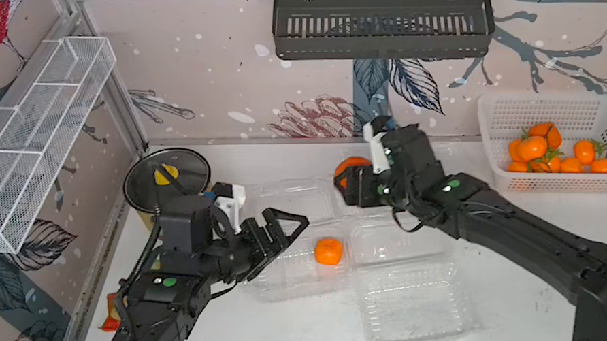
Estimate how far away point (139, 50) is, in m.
1.088
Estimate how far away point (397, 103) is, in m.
1.204
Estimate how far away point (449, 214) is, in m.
0.637
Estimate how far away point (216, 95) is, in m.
1.183
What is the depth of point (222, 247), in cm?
69.3
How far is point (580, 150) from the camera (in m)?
1.138
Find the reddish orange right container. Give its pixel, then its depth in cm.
(550, 131), 114.3 cm
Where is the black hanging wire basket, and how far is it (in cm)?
(440, 20), 95.6 cm
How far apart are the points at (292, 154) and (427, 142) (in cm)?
63.3
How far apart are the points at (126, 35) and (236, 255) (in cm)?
63.0
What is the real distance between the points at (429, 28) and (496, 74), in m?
0.202
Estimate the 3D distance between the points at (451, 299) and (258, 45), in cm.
67.0
